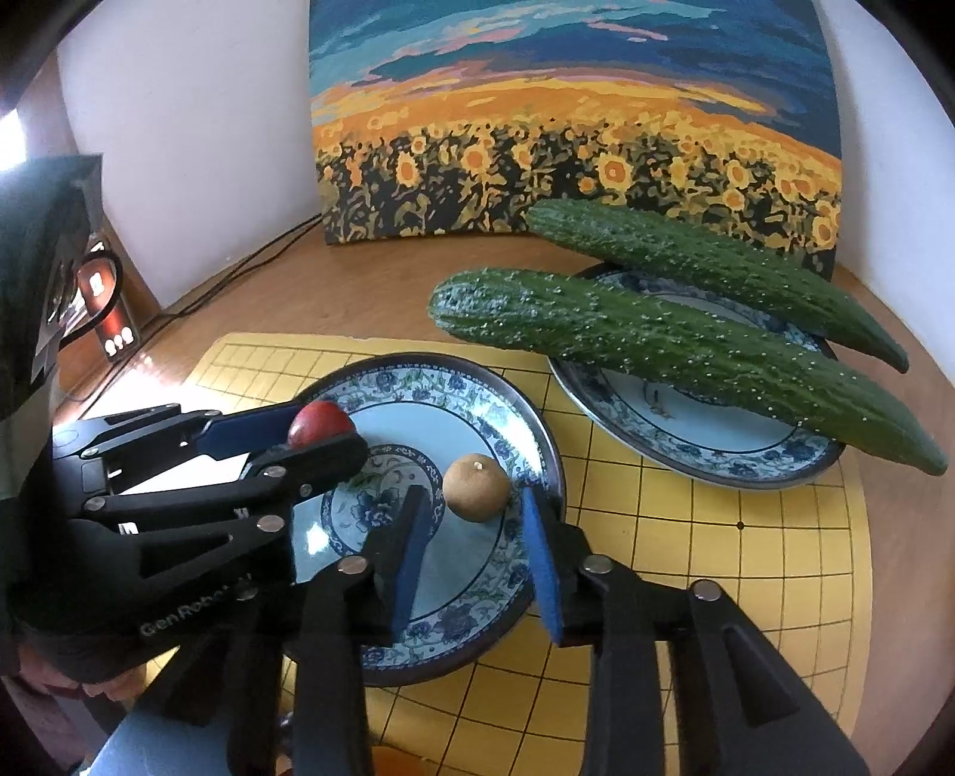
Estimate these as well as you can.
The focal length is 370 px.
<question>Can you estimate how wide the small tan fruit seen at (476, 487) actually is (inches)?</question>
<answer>About 1.0 inches across.</answer>
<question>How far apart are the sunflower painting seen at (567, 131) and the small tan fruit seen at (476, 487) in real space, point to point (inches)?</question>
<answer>Just about 10.3 inches.</answer>
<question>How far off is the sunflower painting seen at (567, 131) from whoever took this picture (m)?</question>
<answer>About 0.219 meters.</answer>
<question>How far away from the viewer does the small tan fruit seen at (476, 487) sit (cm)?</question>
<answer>About 12.3 centimeters.</answer>
